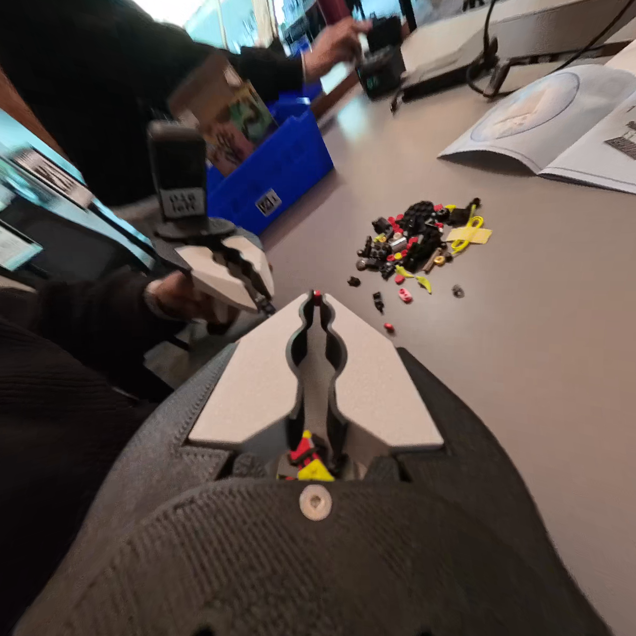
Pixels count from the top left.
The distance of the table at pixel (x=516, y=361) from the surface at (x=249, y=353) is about 7 inches.
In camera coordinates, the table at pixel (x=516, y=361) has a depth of 7 inches.
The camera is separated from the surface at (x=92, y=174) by 27 inches.
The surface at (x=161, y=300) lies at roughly 12 inches from the camera.
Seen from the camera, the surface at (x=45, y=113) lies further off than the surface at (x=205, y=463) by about 21 inches.
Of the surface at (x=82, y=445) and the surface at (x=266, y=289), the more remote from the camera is the surface at (x=82, y=445).
